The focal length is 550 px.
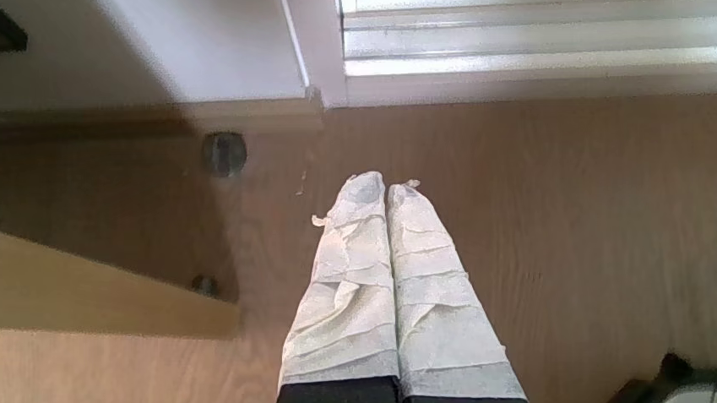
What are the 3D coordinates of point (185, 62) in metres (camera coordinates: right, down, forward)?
(-0.189, -0.151, 0.592)

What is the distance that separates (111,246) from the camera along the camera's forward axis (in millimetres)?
718

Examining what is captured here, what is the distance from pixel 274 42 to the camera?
57.3 centimetres

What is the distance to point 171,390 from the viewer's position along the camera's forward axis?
663 millimetres

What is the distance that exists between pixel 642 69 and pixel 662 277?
258 millimetres

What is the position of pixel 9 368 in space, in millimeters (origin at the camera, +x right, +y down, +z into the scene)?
(-453, 217, 677)

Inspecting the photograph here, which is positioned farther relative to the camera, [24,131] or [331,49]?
[24,131]

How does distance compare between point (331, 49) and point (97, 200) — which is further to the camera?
point (97, 200)

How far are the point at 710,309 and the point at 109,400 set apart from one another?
74.8 centimetres

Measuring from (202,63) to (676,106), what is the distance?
0.61m

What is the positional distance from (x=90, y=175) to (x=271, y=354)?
1.162 ft

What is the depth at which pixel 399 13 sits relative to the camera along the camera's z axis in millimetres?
718

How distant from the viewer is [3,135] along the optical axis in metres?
0.73

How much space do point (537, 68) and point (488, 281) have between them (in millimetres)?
271

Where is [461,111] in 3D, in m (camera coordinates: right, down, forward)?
(0.138, -0.122, 0.756)

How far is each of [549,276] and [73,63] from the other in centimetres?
60.7

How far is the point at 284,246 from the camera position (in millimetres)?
713

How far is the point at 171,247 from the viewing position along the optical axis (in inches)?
28.16

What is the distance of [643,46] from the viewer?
27.30 inches

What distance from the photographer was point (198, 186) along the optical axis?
28.99 inches
